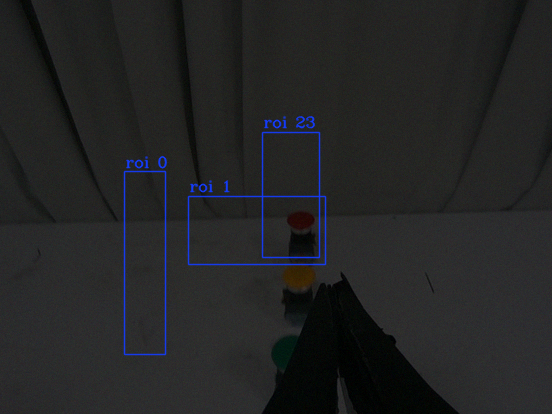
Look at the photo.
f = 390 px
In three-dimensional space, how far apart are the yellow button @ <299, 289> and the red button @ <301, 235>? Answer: 111 millimetres
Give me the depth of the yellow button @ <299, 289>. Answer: 428 millimetres
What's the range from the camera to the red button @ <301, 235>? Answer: 525 millimetres
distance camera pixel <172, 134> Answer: 532 millimetres
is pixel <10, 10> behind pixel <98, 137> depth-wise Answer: no
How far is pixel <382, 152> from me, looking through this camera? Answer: 561 millimetres
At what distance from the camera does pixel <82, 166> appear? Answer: 589 millimetres
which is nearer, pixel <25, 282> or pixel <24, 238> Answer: pixel <25, 282>
